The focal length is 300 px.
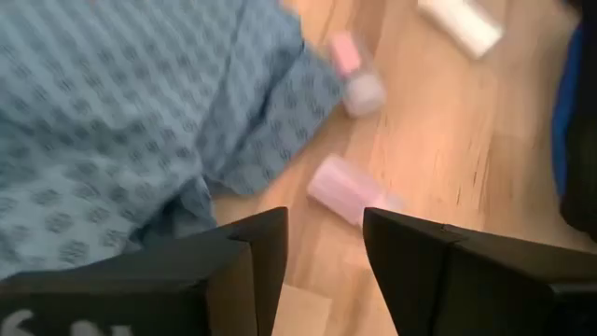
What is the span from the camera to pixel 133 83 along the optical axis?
20.7cm

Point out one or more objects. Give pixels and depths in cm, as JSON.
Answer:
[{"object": "cloth", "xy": [122, 111], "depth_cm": 19.5}, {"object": "pinkish roll", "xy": [350, 190], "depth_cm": 19.9}]

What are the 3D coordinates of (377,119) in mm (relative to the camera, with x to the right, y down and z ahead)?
(63, -43, 250)

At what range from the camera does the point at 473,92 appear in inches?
10.31

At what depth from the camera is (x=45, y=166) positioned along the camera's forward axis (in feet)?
0.560

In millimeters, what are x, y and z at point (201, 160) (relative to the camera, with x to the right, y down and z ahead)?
(-66, -7, 198)

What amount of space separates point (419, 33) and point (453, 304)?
0.282 metres

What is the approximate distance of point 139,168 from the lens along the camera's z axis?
0.187m

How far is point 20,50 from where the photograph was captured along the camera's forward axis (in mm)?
182

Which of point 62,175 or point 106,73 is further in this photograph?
point 106,73

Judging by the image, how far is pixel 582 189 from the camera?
18.0 cm

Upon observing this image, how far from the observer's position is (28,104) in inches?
7.14

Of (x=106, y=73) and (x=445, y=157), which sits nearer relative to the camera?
(x=106, y=73)

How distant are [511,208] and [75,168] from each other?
0.977 ft

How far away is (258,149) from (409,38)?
0.584 ft

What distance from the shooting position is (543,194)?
0.764 feet

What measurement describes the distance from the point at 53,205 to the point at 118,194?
0.104 feet

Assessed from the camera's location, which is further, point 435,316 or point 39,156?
point 39,156
